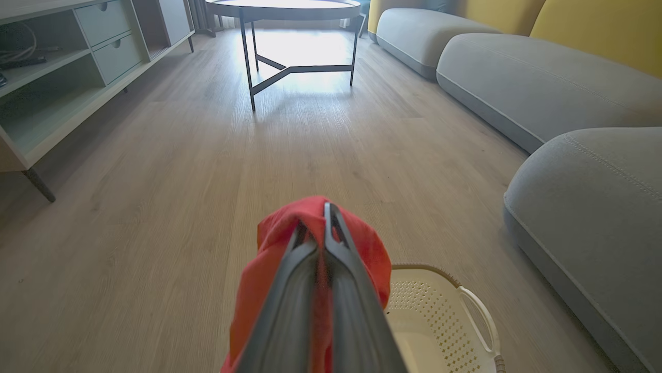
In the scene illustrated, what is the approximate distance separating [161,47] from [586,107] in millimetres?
2124

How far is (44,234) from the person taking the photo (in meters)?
0.705

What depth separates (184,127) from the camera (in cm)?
117.8

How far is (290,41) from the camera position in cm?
254.1

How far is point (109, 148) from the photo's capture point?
1031 millimetres

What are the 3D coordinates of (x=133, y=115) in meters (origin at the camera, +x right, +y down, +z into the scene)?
(-0.980, -0.318, 1.256)

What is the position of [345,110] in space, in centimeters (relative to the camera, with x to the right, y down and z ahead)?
(9.2, -36.4, 135.9)

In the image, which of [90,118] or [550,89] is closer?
[550,89]

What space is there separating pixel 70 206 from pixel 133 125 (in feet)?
1.716

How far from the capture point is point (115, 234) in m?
0.716

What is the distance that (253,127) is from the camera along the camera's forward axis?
3.930 feet

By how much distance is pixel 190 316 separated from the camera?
1.820ft

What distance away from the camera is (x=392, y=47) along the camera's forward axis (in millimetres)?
2148

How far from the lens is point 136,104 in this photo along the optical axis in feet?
4.416

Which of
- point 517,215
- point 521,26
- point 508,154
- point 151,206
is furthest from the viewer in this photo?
point 521,26

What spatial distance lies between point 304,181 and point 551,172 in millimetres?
686

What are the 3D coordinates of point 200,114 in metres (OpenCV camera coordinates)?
(-0.647, -0.322, 1.278)

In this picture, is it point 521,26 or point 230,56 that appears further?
point 230,56

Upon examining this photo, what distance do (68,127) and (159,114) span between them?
1.489 ft

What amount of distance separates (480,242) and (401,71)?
1.570m

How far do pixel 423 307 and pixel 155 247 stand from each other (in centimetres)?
70.1

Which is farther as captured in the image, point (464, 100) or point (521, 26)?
point (521, 26)

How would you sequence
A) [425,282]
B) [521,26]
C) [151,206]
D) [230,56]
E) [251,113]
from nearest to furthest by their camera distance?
[425,282], [151,206], [251,113], [521,26], [230,56]
